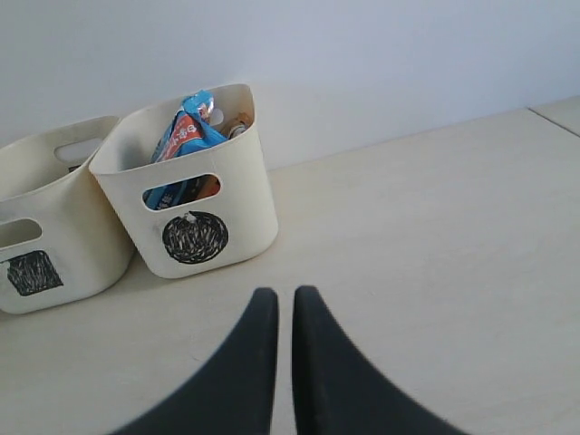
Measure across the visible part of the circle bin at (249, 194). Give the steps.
Actual size ≈ 15.6 cm
Edges: (113, 205), (264, 164)
Size in pixels = √((264 − 113)² + (205 − 164)²) = 156 px
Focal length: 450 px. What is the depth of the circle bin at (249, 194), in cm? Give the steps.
Depth = focal length × actual size / size in pixels = 450 × 15.6 / 156 = 45.0 cm
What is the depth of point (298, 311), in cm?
10.2
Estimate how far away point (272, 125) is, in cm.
66.3
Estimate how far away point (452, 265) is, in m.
0.412
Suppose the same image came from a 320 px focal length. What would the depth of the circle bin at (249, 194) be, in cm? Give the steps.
Depth = focal length × actual size / size in pixels = 320 × 15.6 / 156 = 32.0 cm
